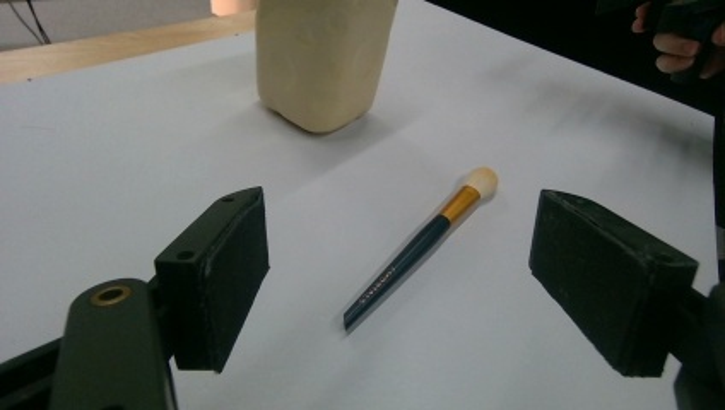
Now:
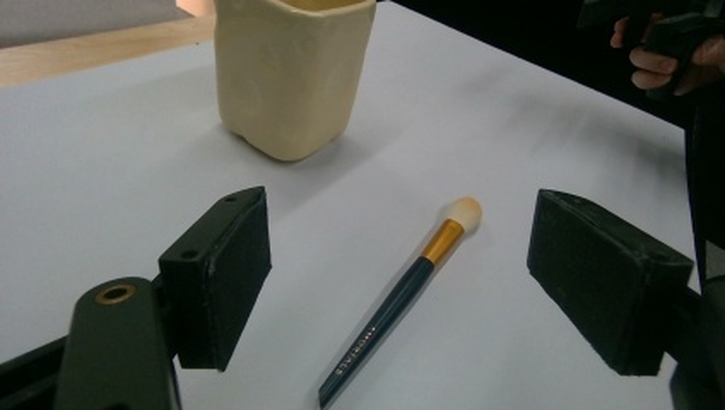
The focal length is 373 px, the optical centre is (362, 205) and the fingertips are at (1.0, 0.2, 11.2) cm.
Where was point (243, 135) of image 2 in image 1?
[279, 111]
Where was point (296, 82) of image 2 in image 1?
[327, 58]
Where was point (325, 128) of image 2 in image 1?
[352, 104]
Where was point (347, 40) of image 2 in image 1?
[373, 21]
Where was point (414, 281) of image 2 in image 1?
[432, 233]
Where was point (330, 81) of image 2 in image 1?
[358, 58]
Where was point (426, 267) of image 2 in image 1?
[442, 224]
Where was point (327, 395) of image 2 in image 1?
[351, 319]
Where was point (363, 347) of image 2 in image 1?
[384, 283]
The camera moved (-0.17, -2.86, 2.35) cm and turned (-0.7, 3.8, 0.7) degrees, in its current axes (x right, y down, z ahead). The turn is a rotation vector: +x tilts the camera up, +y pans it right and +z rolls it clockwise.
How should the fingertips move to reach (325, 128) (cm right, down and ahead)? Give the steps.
Same point in image 1: (352, 104)
Lens distortion: small
Without the rotation = (352, 104) rotated by (0.7, -3.8, -0.7) degrees = (326, 99)
Shift in y = 99 − 128 = -29 px
Pixels from centre = 99 − 205 = -106 px
Depth = (focal length × move down − pixels from centre × move ahead) ÷ shift = (373 × (-2.86) − (-106) × 2.35) ÷ (-29) = (-1066.78 − (-249.1)) ÷ (-29) = -817.68 ÷ (-29) = 28.2 cm
Right of the camera = (x − centre x) × depth ÷ focal length = (325 − 362) × 28.2 ÷ 373 = -2.8 cm
Down from the camera = (y − centre y) × depth ÷ focal length = (128 − 205) × 28.2 ÷ 373 = -5.8 cm
Offset = (right, down, depth) − fingertips = (-2.8, -5.8, 28.2) − (1.0, 0.2, 11.2) = (-3.8, -6.0, 17.0) cm
Between the fingers? no
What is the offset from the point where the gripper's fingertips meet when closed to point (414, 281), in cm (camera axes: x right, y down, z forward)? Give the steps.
Same point in image 1: (432, 233)
Lens distortion: small
Without the rotation = (432, 233) rotated by (0.7, -3.8, -0.7) degrees = (407, 227)
Shift in y = 227 − 281 = -54 px
Pixels from centre = 227 − 205 = 22 px
Depth = (focal length × move down − pixels from centre × move ahead) ÷ shift = (373 × (-2.86) − 22 × 2.35) ÷ (-54) = (-1066.78 − 51.7) ÷ (-54) = -1118.48 ÷ (-54) = 20.7 cm
Right of the camera = (x − centre x) × depth ÷ focal length = (414 − 362) × 20.7 ÷ 373 = 2.9 cm
Down from the camera = (y − centre y) × depth ÷ focal length = (281 − 205) × 20.7 ÷ 373 = 4.2 cm
Offset = (right, down, depth) − fingertips = (2.9, 4.2, 20.7) − (1.0, 0.2, 11.2) = (1.9, 4.0, 9.5) cm
Between the fingers? no
